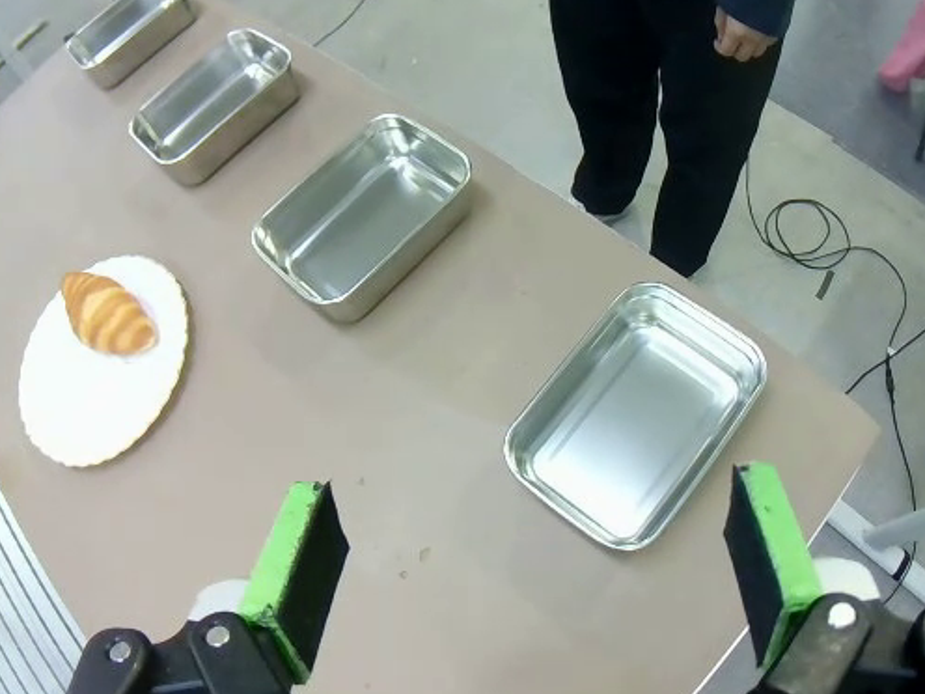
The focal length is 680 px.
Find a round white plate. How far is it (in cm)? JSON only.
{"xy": [88, 402], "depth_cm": 57.0}
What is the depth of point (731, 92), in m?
0.960
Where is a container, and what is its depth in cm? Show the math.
Pixel: (638, 411)
Edge pixels: (567, 359), (709, 468)
Span in pixels = sqrt((709 - 567)**2 + (468 - 359)**2) = 179 px
True span ~ 13.5 cm
Distance = focal length * true span / span in pixels = 680 * 13.5 / 179 = 51.3 cm
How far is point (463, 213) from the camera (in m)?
0.601
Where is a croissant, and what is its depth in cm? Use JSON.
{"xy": [109, 321], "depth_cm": 56.7}
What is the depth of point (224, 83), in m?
0.707
